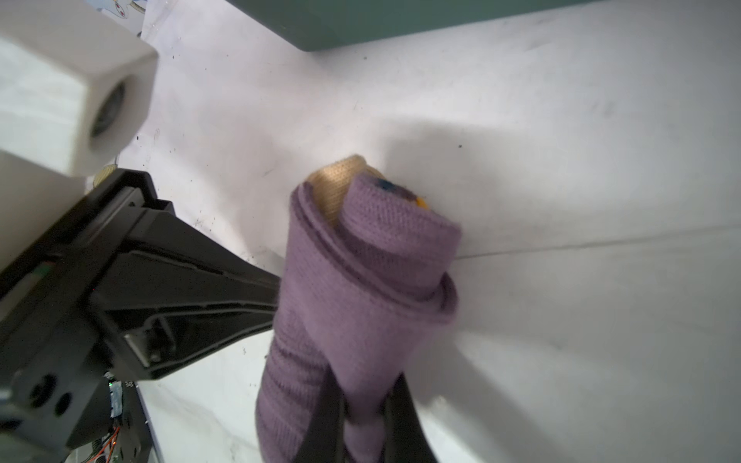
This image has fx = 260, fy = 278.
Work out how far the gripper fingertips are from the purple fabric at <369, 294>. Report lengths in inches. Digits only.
1.7
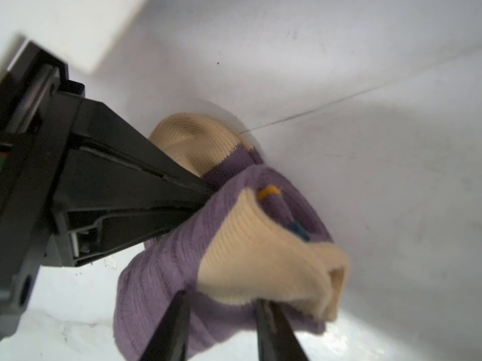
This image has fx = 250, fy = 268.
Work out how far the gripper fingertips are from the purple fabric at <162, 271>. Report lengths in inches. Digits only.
0.9
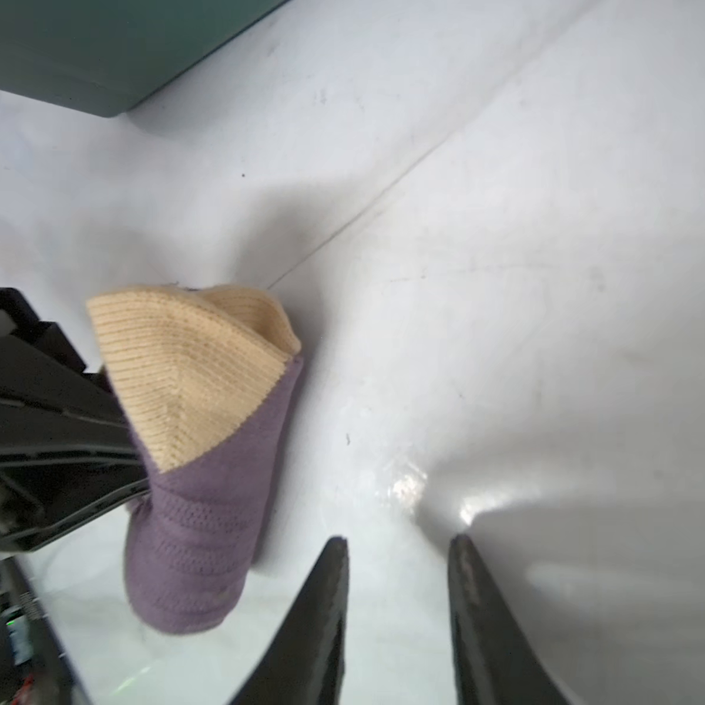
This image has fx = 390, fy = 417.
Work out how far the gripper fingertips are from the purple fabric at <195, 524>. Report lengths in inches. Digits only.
2.3
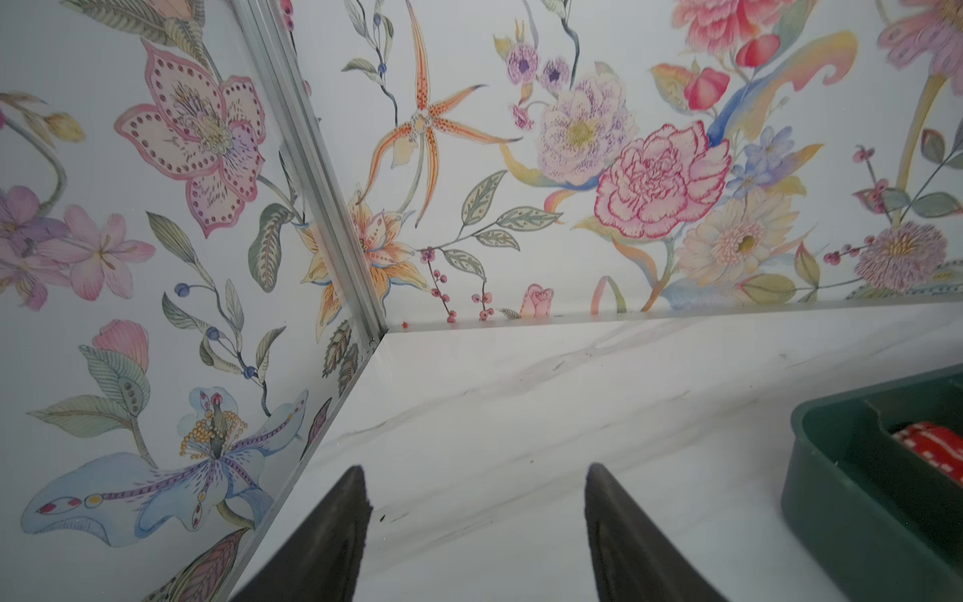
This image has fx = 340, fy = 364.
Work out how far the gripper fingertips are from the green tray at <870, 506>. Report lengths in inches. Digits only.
8.7
